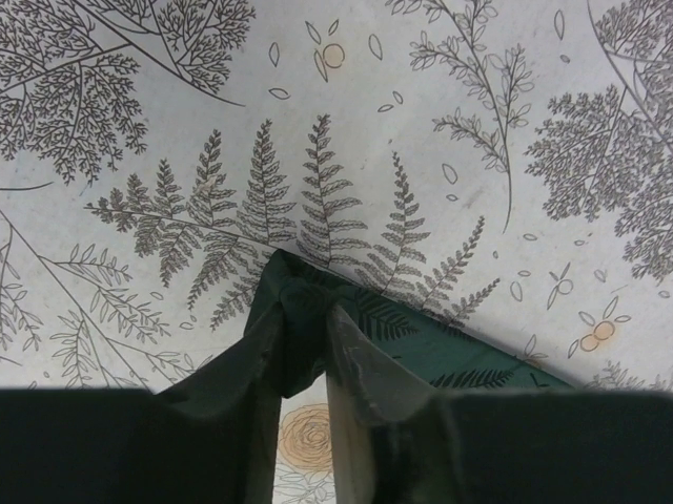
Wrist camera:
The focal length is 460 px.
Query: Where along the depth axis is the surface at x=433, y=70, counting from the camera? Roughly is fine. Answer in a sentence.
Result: In this image, the depth of the surface at x=433, y=70 is roughly 16 centimeters.
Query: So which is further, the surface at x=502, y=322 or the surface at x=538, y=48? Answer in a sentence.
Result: Comparing how far the surface at x=502, y=322 and the surface at x=538, y=48 are from the camera, the farther is the surface at x=502, y=322.
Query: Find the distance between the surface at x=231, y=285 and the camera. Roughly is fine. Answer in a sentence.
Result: In this image, the depth of the surface at x=231, y=285 is roughly 17 centimeters.
